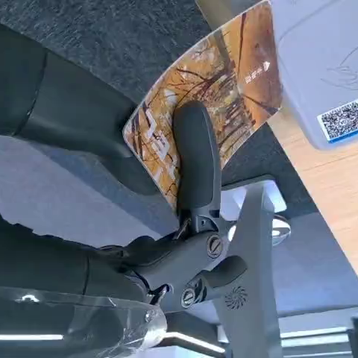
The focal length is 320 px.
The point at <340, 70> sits 0.15 m from the camera.
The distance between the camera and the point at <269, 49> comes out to 0.14 m.
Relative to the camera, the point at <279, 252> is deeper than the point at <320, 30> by 2.07 m.
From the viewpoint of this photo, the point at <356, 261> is 0.39 m away.
